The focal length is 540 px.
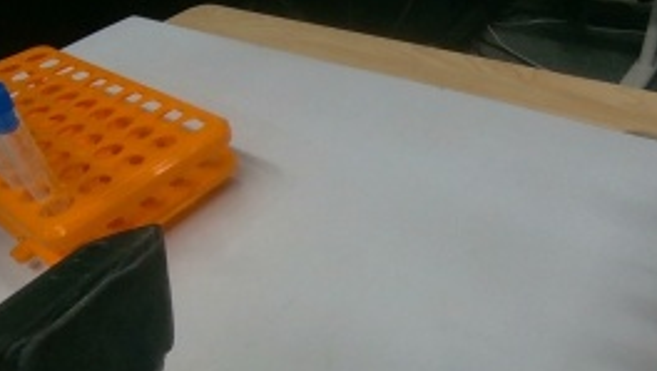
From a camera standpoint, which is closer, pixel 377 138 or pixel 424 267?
pixel 424 267

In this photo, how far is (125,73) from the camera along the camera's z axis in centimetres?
52.8

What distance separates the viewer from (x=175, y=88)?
49.0cm

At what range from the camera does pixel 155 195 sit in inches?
12.80

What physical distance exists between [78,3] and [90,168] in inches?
40.75

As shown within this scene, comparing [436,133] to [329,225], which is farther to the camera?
[436,133]

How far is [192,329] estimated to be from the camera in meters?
0.278

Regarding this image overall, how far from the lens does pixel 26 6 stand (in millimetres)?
1114

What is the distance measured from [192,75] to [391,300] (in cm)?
31.8

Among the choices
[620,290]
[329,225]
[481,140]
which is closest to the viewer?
[620,290]

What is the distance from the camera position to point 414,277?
0.281m

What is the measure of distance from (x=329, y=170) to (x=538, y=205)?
13.6cm

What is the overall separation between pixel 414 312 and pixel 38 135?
0.264 metres

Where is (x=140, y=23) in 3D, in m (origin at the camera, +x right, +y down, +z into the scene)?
(-0.203, -0.176, 0.621)

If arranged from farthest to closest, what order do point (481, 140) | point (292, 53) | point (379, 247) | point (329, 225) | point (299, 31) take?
point (299, 31) → point (292, 53) → point (481, 140) → point (329, 225) → point (379, 247)

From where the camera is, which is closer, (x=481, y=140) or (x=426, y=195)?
(x=426, y=195)

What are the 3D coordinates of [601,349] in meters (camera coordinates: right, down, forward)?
(0.123, 0.074, 0.230)

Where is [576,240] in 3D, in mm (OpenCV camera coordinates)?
(136, 30, 283)

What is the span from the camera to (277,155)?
38.7 cm

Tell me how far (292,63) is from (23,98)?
0.210 m

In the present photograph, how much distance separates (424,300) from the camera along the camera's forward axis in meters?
0.269

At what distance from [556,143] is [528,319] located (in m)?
0.150

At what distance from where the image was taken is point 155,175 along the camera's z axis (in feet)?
1.018
